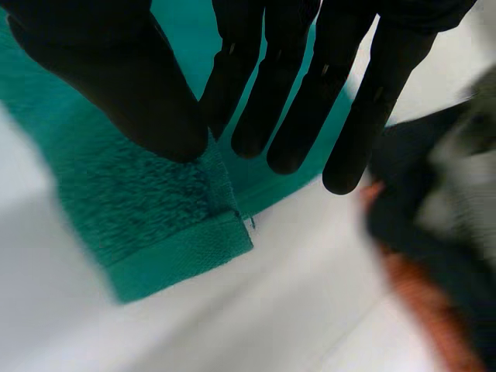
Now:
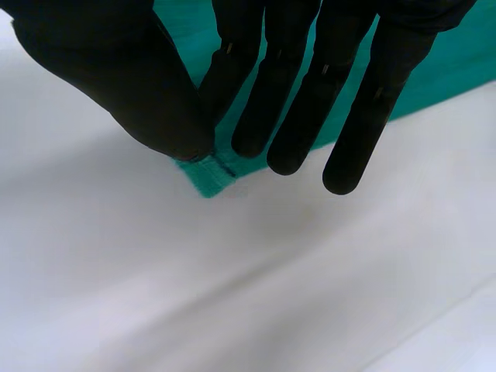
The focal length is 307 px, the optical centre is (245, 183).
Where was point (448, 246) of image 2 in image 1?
[310, 300]
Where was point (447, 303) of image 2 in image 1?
[315, 358]
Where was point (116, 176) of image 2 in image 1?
out of view
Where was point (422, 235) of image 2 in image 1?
[282, 293]
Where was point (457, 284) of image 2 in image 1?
[323, 336]
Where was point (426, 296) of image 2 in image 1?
[293, 356]
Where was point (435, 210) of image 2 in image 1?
[293, 266]
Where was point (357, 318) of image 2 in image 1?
out of view
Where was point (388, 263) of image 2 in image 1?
[249, 329]
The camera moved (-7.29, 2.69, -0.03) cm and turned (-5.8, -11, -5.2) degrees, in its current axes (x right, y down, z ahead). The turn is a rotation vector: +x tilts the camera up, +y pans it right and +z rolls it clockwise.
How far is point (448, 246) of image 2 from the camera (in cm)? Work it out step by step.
Same point in image 1: (310, 300)
Lens distortion: small
Corrected for the turn = (310, 300) rotated by (5.8, 11, 5.2) degrees = (361, 279)
Parallax in x = 361 − 448 = -87 px
Pixels from centre = 361 − 245 = 116 px
Depth = (focal length × move right − pixels from centre × move ahead) / parallax = (307 × (-7.29) − 116 × (-0.03)) / (-87) = (-2238.03 − (-3.48)) / (-87) = -2234.55 / (-87) = 25.7 cm
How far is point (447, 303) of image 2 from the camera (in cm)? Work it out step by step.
Same point in image 1: (315, 358)
Lens distortion: small
Corrected for the turn = (315, 358) rotated by (5.8, 11, 5.2) degrees = (360, 336)
Parallax in x = 360 − 447 = -87 px
Pixels from centre = 360 − 245 = 115 px
Depth = (focal length × move right − pixels from centre × move ahead) / parallax = (307 × (-7.29) − 115 × (-0.03)) / (-87) = (-2238.03 − (-3.45)) / (-87) = -2234.58 / (-87) = 25.7 cm
